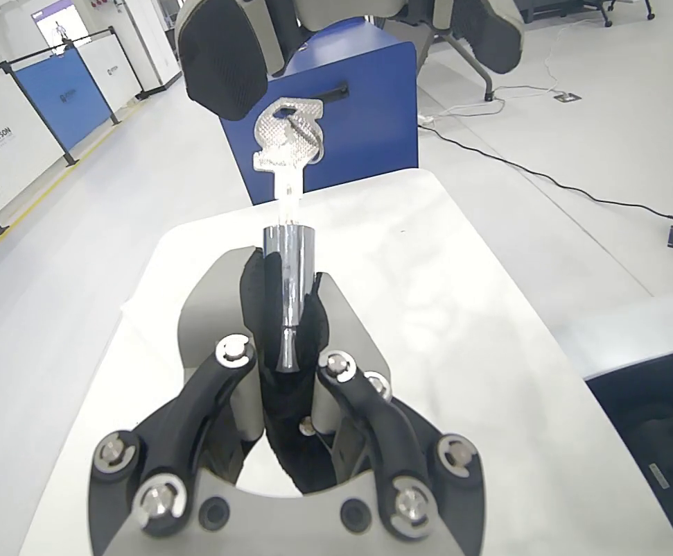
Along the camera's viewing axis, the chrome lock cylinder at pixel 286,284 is 0.11 m out.
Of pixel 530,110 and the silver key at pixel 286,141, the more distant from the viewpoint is pixel 530,110.
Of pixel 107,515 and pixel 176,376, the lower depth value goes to pixel 107,515.
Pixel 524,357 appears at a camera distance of 0.37 m.
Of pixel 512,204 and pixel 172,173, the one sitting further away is pixel 172,173.
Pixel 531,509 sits 0.27 m from the camera.
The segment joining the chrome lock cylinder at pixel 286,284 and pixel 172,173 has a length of 2.97 m.
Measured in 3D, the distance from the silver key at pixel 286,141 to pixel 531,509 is 0.33 m.
